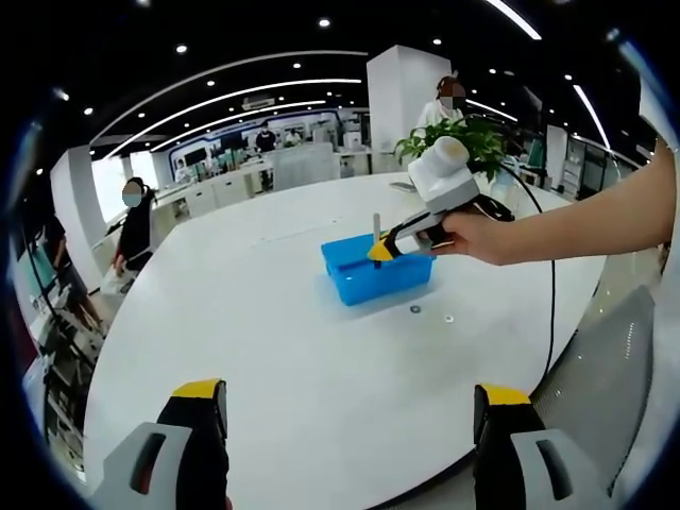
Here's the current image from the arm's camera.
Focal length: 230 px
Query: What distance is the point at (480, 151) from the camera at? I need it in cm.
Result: 55.6 centimeters.
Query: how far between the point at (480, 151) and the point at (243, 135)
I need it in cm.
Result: 516.0 centimeters.
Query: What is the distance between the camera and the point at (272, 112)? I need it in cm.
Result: 391.1 centimeters.
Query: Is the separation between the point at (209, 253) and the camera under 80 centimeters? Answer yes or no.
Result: Yes.
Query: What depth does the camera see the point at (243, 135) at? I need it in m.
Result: 3.899 meters.
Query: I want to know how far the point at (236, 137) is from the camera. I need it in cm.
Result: 385.7 centimeters.
